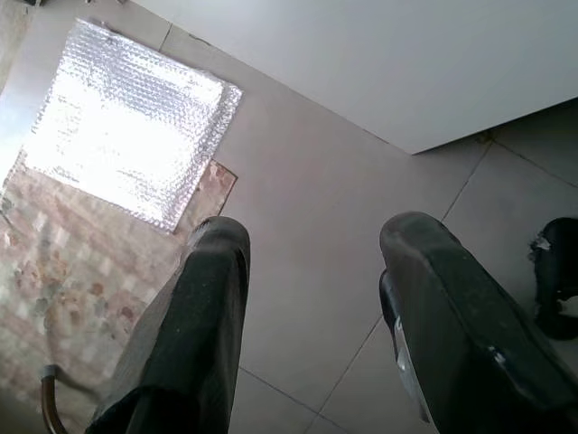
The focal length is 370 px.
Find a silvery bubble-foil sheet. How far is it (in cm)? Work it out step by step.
Location: (129, 128)
Edge pixels: (51, 88), (208, 161)
Size in pixels = sqrt((208 - 51)^2 + (161 - 88)^2) = 173 px
True size ≈ 33.4 cm
Distance = focal length * true size / size in pixels = 370 * 33.4 / 173 = 71.4 cm
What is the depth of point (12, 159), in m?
0.71
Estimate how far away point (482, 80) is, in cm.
26.8
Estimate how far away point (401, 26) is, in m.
0.26
